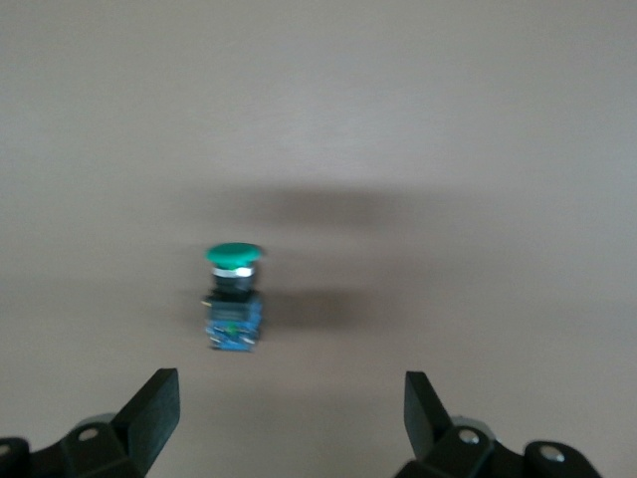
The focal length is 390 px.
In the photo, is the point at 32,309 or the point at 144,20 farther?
the point at 32,309

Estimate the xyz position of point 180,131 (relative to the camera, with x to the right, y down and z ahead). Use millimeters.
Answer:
(-106, -82, 291)

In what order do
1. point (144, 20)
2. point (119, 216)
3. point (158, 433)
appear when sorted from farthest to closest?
1. point (119, 216)
2. point (144, 20)
3. point (158, 433)

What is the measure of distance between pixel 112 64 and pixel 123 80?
0.01 meters

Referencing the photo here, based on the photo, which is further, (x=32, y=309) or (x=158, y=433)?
(x=32, y=309)

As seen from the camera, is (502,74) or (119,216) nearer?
(502,74)

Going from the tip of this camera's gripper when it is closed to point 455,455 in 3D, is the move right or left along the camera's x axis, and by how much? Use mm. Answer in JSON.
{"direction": "right", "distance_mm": 45}

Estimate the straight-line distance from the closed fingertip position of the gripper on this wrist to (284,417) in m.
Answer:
0.20

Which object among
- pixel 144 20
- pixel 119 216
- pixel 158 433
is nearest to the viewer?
pixel 158 433

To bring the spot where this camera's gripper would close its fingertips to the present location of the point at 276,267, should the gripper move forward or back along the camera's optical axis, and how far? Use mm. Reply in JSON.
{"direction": "forward", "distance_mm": 147}

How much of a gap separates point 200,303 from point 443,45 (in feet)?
0.89

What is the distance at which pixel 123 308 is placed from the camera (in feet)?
1.04

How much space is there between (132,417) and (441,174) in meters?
0.26

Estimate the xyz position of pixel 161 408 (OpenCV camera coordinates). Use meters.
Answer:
(-0.056, 0.059, 0.134)

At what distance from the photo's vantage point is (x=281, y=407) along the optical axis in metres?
0.33

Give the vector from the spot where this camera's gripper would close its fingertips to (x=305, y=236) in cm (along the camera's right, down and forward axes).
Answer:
(-0.2, -6.3, 14.1)

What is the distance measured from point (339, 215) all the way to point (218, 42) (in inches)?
6.12

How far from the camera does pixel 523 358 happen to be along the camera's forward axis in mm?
322

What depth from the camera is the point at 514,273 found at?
0.31 meters

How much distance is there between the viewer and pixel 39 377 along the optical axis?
1.089ft

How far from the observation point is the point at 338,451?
13.43 inches

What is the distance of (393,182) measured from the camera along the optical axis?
296 millimetres

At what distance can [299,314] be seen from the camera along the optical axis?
1.041 feet

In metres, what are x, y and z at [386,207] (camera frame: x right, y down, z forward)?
(0.051, -0.026, 0.300)

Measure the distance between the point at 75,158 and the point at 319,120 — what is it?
0.19m

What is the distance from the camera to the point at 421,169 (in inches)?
11.56

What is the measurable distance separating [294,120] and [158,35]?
0.379ft
